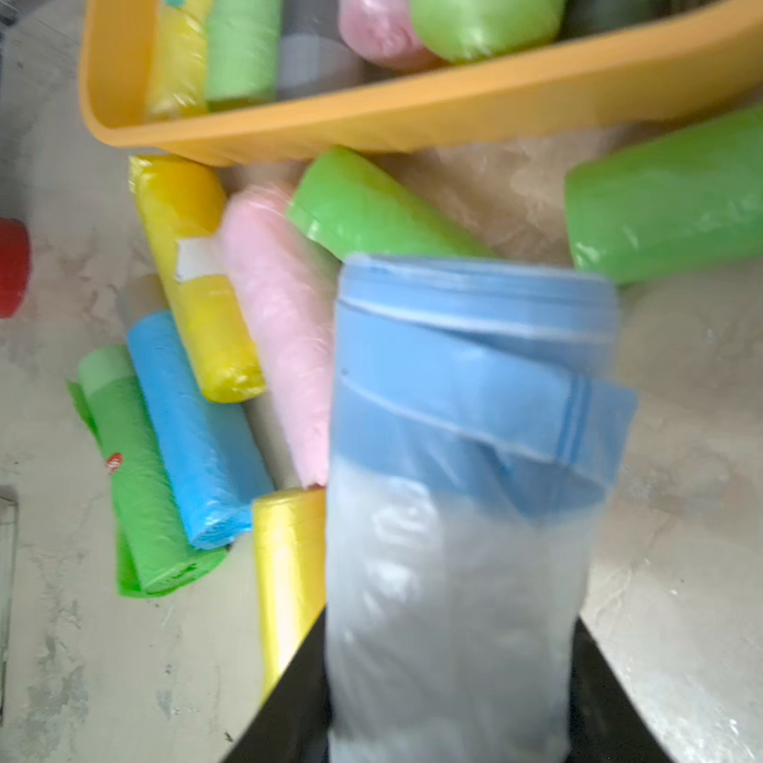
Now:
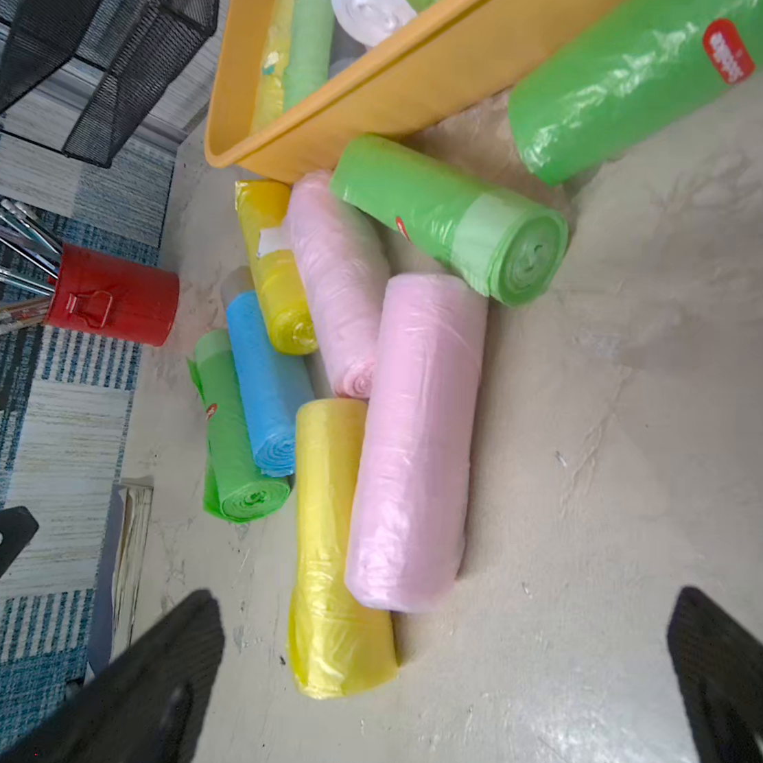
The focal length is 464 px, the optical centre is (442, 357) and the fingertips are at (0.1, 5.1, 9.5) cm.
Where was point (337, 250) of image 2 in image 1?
[304, 307]
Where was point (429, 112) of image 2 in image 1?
[428, 141]
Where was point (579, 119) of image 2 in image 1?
[654, 240]
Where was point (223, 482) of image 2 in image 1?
[142, 558]
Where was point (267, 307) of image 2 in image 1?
[197, 351]
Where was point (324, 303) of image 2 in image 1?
[290, 381]
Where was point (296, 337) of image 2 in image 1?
[236, 389]
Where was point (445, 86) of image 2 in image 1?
[457, 128]
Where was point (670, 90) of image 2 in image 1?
[761, 233]
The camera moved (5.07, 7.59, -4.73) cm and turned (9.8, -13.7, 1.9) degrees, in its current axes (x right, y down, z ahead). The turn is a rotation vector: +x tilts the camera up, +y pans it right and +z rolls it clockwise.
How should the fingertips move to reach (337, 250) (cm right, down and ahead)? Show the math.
In image 1: (304, 307)
Lens distortion: small
With the camera's turn undone = (304, 307) rotated by (-9.8, 13.7, -1.9) degrees = (419, 390)
Disparity in y = 390 − 250 = 140 px
Pixels from centre = 390 − 357 = 33 px
Depth = (focal length × move down − pixels from centre × move ahead) / disparity = (464 × 7.59 − 33 × (-4.73)) / 140 = (3521.76 − (-156.09)) / 140 = 3677.85 / 140 = 26.3 cm
Right of the camera ≈ -5.9 cm
Down from the camera ≈ -5.7 cm
From the fingertips = (right, down, depth) − fingertips = (-5.9, -5.7, 26.3) − (0.1, 5.1, 9.5) = (-6.0, -10.8, 16.8) cm
Between the fingers? no
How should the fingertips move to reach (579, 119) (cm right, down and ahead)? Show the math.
In image 1: (654, 240)
Lens distortion: small
With the camera's turn undone = (654, 240) rotated by (-9.8, 13.7, -1.9) degrees = (794, 301)
Disparity in x = 794 − 579 = 215 px
Pixels from centre = 794 − 442 = 352 px
Depth = (focal length × move right − pixels from centre × move ahead) / disparity = (464 × 5.07 − 352 × (-4.73)) / 215 = (2352.48 − (-1664.96)) / 215 = 4017.44 / 215 = 18.7 cm
Right of the camera ≈ 5.5 cm
Down from the camera ≈ -9.0 cm
From the fingertips = (right, down, depth) − fingertips = (5.5, -9.0, 18.7) − (0.1, 5.1, 9.5) = (5.4, -14.1, 9.2) cm
Between the fingers? no
